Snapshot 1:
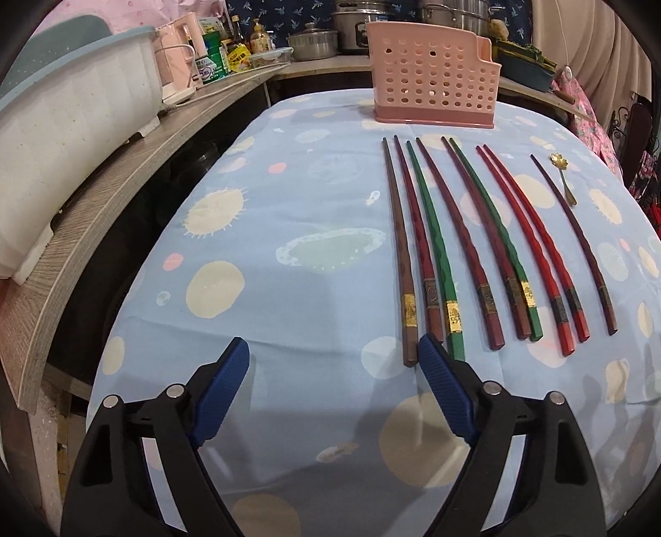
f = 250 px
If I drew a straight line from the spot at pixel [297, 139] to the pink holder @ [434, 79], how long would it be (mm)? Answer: Approximately 201 mm
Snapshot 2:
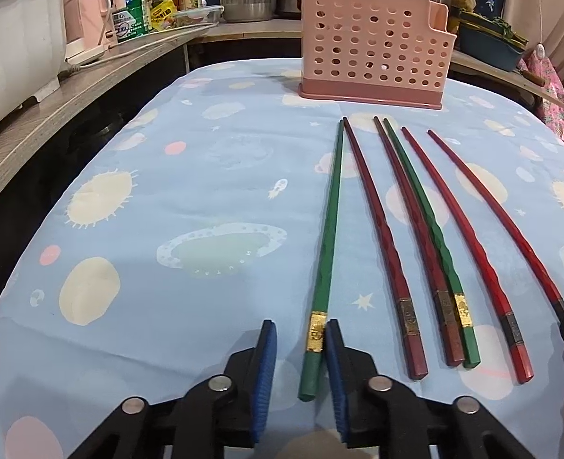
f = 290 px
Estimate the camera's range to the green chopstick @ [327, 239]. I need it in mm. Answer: Approximately 162 mm
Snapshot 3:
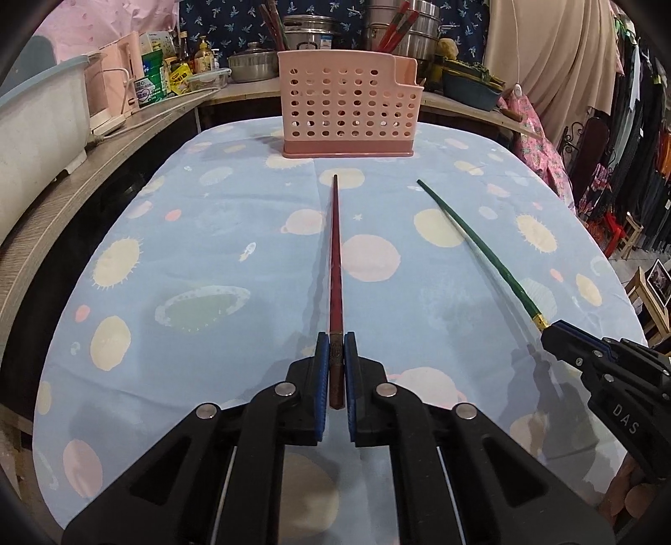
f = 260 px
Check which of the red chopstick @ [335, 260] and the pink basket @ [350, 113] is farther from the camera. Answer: The pink basket
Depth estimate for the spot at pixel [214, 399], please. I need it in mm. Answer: Approximately 123 mm
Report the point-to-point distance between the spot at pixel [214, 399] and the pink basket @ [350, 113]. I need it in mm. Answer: Approximately 326 mm
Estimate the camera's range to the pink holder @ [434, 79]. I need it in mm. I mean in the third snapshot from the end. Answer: Approximately 242 mm
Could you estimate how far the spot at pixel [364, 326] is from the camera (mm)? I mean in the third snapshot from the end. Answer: Approximately 135 mm
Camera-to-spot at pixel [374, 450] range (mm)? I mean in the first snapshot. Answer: Approximately 95 mm
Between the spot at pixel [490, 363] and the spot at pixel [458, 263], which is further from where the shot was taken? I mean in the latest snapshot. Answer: The spot at pixel [458, 263]
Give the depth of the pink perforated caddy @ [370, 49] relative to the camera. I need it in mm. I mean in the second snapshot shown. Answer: Approximately 271 mm
